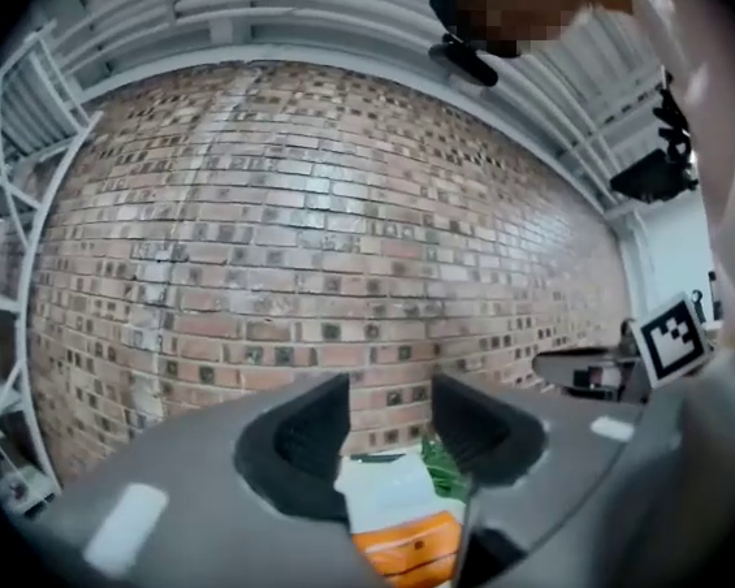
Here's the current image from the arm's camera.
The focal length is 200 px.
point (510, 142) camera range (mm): 866
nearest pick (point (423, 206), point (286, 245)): point (286, 245)
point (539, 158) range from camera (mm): 958
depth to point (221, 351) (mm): 402
